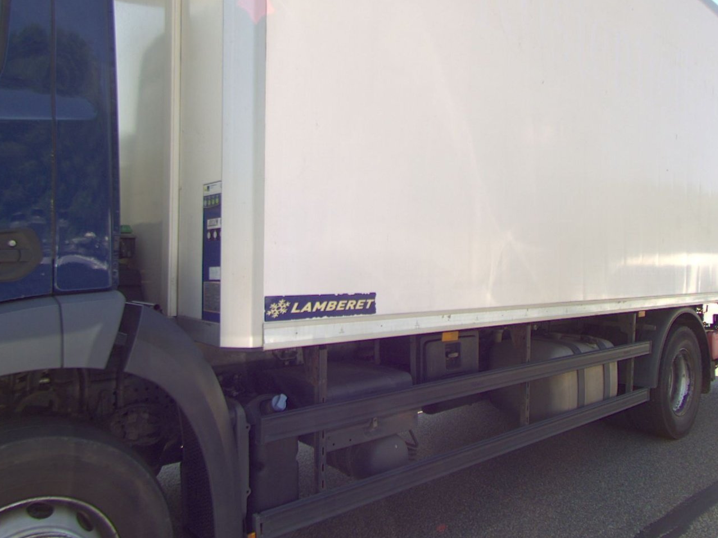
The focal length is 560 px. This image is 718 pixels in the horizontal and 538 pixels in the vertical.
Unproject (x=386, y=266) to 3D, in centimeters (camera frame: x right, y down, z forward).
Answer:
(13, -1, 258)

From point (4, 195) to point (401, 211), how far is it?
5.28 feet

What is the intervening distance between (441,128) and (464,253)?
0.63 m

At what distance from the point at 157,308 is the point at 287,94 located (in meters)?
1.00

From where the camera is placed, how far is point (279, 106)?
7.16 ft

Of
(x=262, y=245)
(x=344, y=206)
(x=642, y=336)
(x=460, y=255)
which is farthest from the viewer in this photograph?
(x=642, y=336)

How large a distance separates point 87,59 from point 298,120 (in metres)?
0.79

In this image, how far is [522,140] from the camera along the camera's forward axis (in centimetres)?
327

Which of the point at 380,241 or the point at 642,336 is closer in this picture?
the point at 380,241

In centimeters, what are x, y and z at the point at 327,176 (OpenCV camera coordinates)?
(-13, -38, 233)

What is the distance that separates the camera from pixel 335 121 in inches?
92.4

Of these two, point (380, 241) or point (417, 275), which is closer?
point (380, 241)

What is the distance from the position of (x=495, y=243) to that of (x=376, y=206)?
0.90 meters

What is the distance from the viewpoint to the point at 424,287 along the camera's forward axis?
2.74m

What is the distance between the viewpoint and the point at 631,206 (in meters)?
4.17

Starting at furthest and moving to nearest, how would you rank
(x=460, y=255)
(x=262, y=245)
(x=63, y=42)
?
1. (x=460, y=255)
2. (x=262, y=245)
3. (x=63, y=42)

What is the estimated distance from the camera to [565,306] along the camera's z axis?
11.6 ft

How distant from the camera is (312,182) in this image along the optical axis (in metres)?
2.32

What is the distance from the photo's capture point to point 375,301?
99.1 inches

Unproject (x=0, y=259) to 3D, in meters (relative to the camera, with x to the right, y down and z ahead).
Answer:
(-1.09, -0.03, 1.67)

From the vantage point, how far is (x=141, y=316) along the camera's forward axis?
8.68 ft

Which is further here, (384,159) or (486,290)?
(486,290)

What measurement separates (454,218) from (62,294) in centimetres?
185
